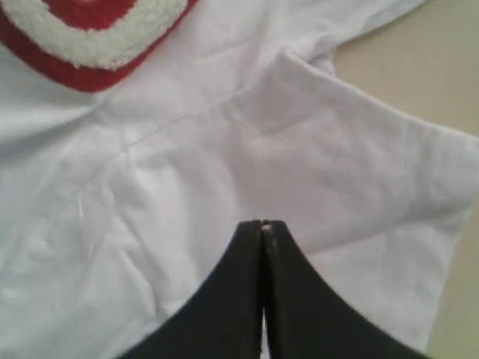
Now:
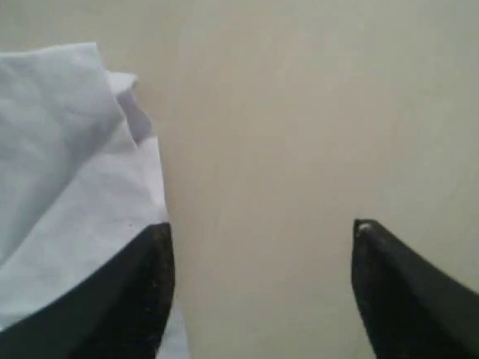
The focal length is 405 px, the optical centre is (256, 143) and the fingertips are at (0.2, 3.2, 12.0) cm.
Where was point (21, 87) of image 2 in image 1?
[401, 147]
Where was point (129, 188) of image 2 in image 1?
[432, 263]
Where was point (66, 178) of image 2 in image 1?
[380, 230]
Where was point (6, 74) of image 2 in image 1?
[397, 131]
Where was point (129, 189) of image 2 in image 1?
[430, 263]
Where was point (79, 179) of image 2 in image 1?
[389, 235]
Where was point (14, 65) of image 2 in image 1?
[410, 127]
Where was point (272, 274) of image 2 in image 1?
out of view
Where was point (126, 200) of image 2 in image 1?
[422, 271]
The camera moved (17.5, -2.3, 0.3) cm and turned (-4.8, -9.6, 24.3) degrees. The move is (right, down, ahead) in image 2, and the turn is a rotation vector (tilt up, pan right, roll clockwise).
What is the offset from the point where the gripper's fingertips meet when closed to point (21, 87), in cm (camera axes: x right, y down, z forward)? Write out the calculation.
Match in image 1: (401, 147)
Lens distortion: small
Without the rotation = (401, 147) rotated by (4.8, 9.6, -24.3) degrees = (463, 33)
Parallax in x = 463 - 21 = 442 px
Pixels from centre = 463 - 256 = 207 px
Depth = (focal length * move right - pixels from centre * move ahead) / parallax = (405 * 17.5 - 207 * 0.3) / 442 = (7087.5 - 62.1) / 442 = 7025.4 / 442 = 15.9 cm
Right of the camera = (x - centre x) * depth / focal length = (21 - 256) * 15.9 / 405 = -9.2 cm
Down from the camera = (y - centre y) * depth / focal length = (87 - 143) * 15.9 / 405 = -2.2 cm
Offset = (right, down, depth) - fingertips = (-9.2, -2.2, 15.9) - (0.2, 3.2, 12.0) = (-9.4, -5.4, 3.9) cm
If I closed now, would that point be between the fingertips? no
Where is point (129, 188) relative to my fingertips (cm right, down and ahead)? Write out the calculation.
Match in image 1: (432, 263)
Lens distortion: small
Without the rotation = (432, 263) rotated by (4.8, 9.6, -24.3) degrees = (546, 134)
Parallax in x = 546 - 129 = 417 px
Pixels from centre = 546 - 256 = 290 px
Depth = (focal length * move right - pixels from centre * move ahead) / parallax = (405 * 17.5 - 290 * 0.3) / 417 = (7087.5 - 87) / 417 = 7000.5 / 417 = 16.8 cm
Right of the camera = (x - centre x) * depth / focal length = (129 - 256) * 16.8 / 405 = -5.3 cm
Down from the camera = (y - centre y) * depth / focal length = (188 - 143) * 16.8 / 405 = 1.9 cm
Offset = (right, down, depth) - fingertips = (-5.3, 1.9, 16.8) - (0.2, 3.2, 12.0) = (-5.5, -1.3, 4.8) cm
If I closed now, would that point be between the fingertips? no
